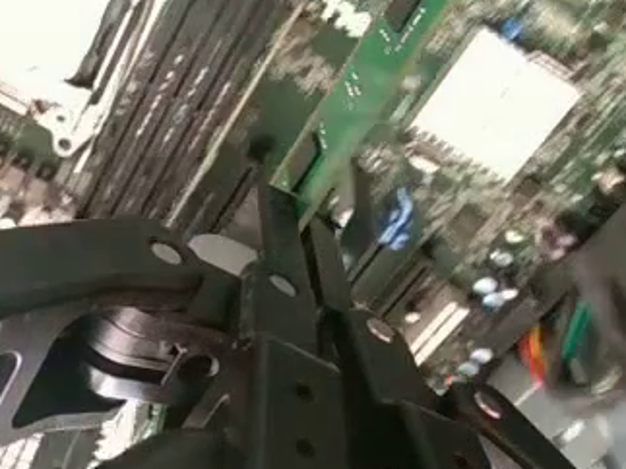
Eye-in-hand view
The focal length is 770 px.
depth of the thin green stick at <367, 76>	7 inches
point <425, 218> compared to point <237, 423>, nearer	point <237, 423>
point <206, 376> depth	5 inches
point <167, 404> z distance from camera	4 inches
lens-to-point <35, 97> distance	11 inches
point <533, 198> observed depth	12 inches
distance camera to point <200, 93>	11 inches
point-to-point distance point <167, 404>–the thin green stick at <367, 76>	4 inches
